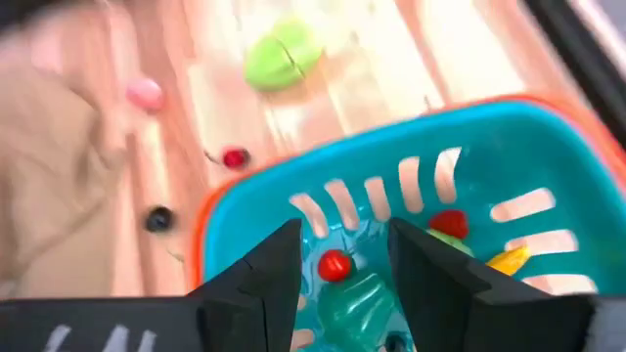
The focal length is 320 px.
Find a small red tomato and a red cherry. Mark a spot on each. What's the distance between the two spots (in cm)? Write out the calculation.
Small red tomato: at (334, 264), depth ≈ 24.7 cm
Red cherry: at (448, 221), depth ≈ 22.8 cm
Gap across the image ≈ 8.9 cm
Depth gap = 24.7 - 22.8 = 1.9 cm
Total distance = sqrt(gap across the image^2 + depth gap^2) = sqrt(8.9^2 + 1.9^2) = 9.1 cm
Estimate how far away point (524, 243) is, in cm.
22.2
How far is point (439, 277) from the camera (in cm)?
6.9
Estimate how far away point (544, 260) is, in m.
0.211
